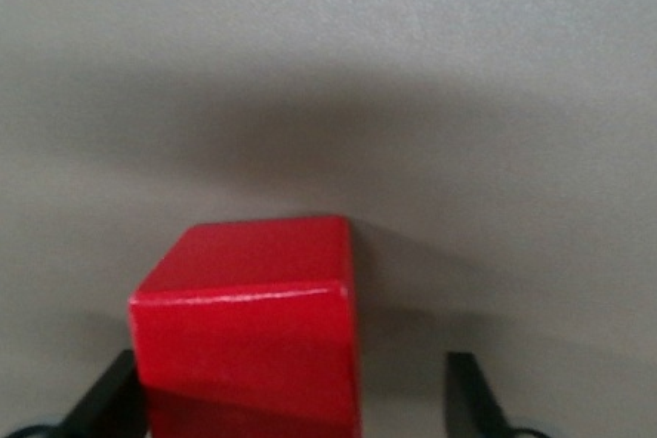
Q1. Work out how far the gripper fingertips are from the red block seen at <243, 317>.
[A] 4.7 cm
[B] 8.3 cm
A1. A

